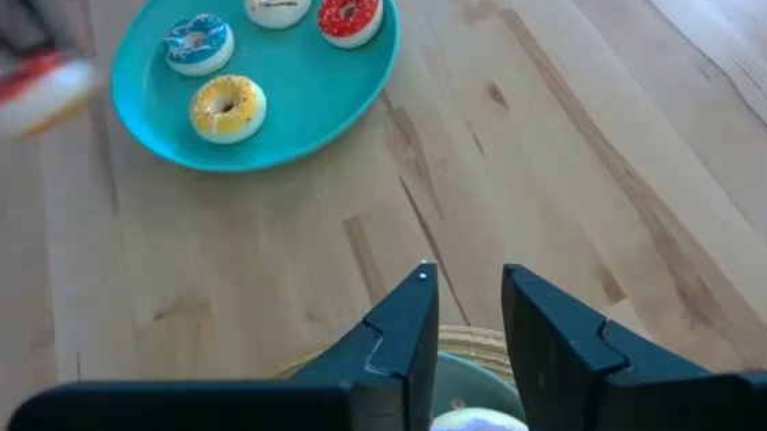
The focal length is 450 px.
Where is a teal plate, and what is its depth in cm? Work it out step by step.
Location: (320, 80)
Opposite edges: (112, 70), (390, 70)
Apparent size = 390 - 112 = 278 px
Real size ≈ 19.1 cm
Depth = focal length * real size / apparent size = 450 * 19.1 / 278 = 30.9 cm
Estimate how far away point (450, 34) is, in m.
0.331
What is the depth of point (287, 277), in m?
0.262
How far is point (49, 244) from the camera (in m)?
0.279
